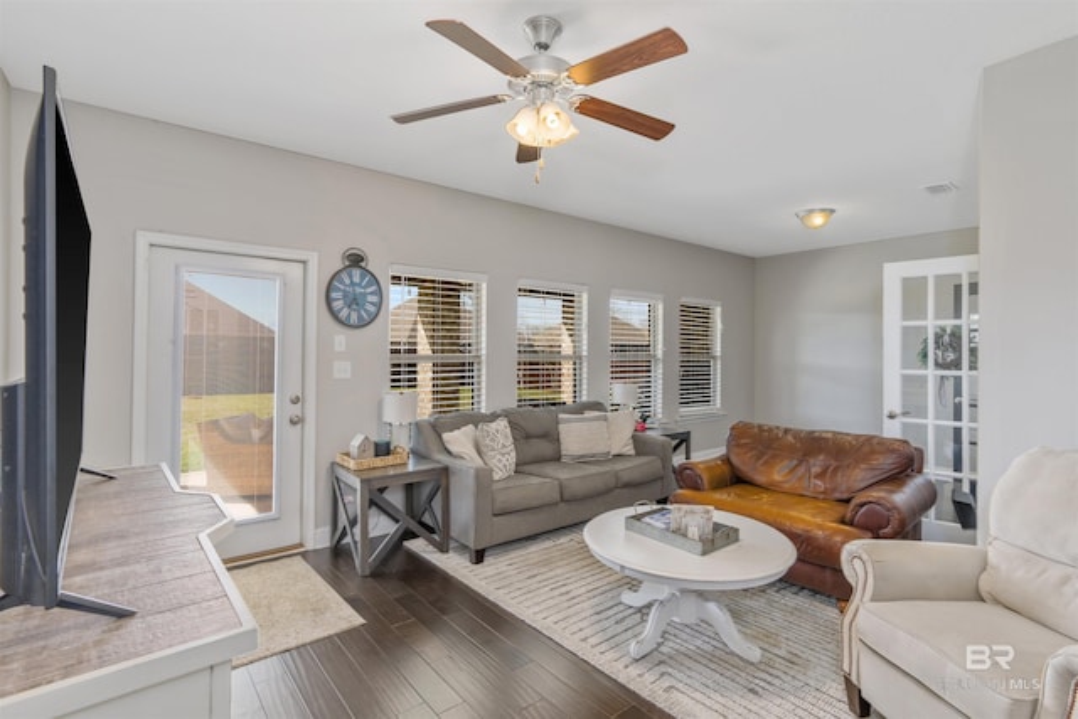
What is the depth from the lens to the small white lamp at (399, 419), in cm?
372.9
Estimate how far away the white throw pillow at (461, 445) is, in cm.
373.8
